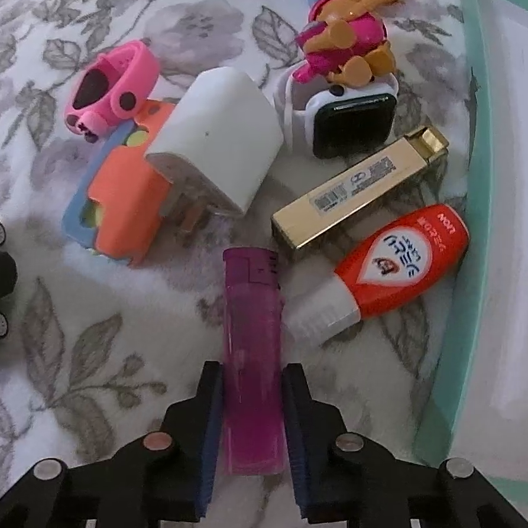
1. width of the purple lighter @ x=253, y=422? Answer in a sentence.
Measured across, the purple lighter @ x=253, y=422 comes to 2 cm.
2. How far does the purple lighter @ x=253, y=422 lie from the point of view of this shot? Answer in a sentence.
Seen from the camera, the purple lighter @ x=253, y=422 lies at a depth of 11 cm.
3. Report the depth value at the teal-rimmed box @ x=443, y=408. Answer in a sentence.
The teal-rimmed box @ x=443, y=408 has a depth from the camera of 10 cm.
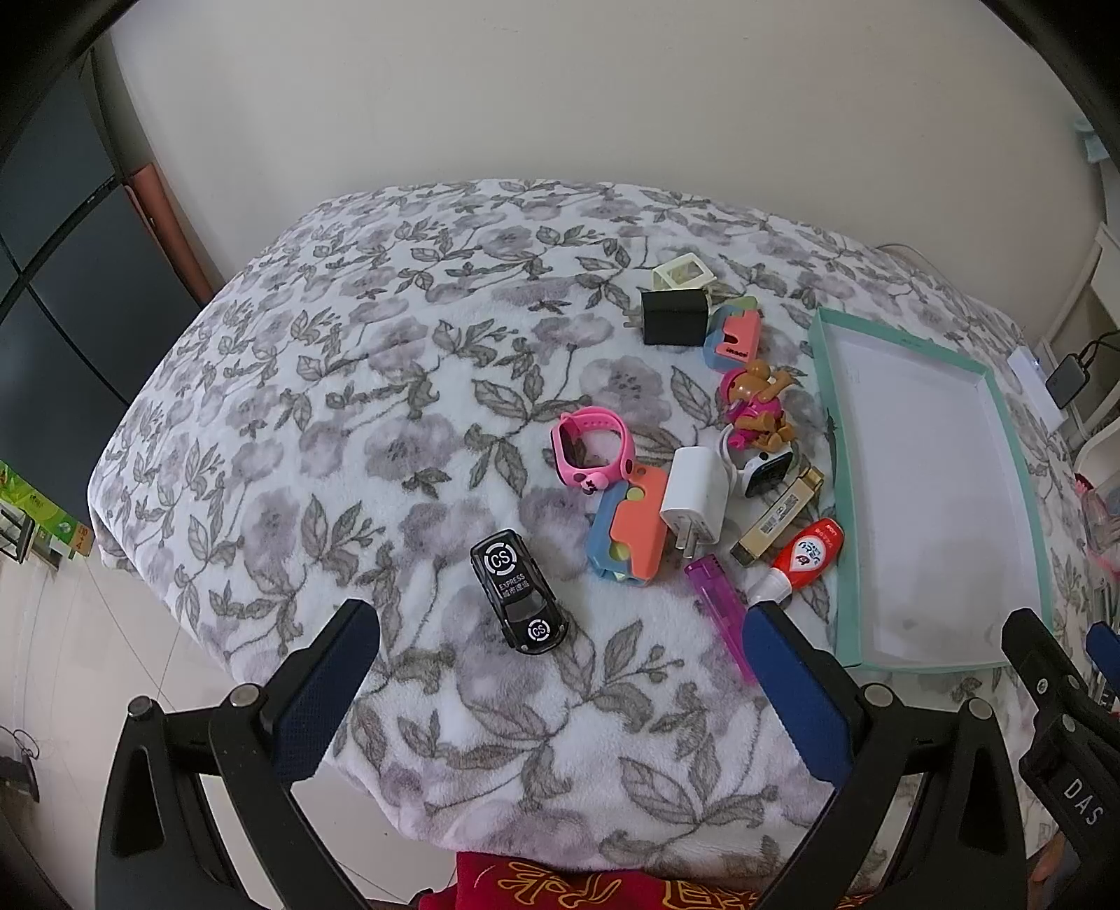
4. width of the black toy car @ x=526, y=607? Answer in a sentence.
Measured across, the black toy car @ x=526, y=607 comes to 3 cm.
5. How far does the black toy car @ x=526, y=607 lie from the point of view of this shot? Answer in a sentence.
Seen from the camera, the black toy car @ x=526, y=607 lies at a depth of 22 cm.
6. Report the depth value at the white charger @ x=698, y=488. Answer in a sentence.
The white charger @ x=698, y=488 has a depth from the camera of 23 cm.
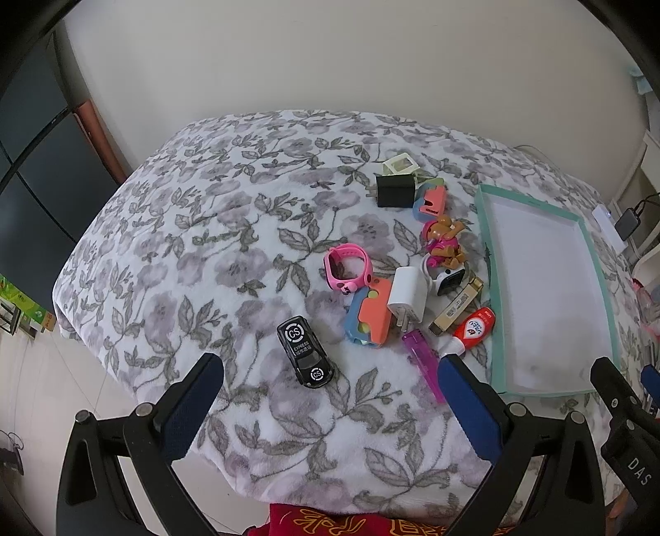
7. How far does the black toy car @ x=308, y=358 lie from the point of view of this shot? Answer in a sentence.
Seen from the camera, the black toy car @ x=308, y=358 lies at a depth of 22 cm.
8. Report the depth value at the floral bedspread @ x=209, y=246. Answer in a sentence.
The floral bedspread @ x=209, y=246 has a depth from the camera of 33 cm.
